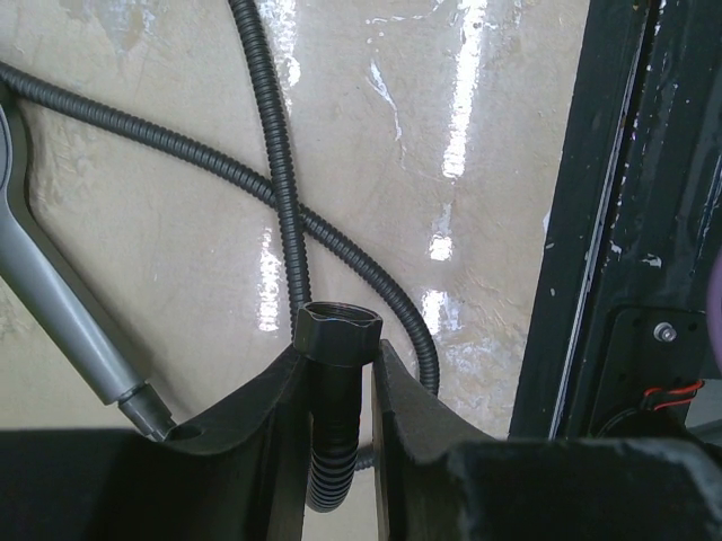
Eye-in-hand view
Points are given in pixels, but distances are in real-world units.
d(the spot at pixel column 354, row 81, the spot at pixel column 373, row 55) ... 0.018m
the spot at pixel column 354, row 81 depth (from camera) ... 0.258m
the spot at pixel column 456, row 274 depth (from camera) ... 0.290m
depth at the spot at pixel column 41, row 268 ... 0.253m
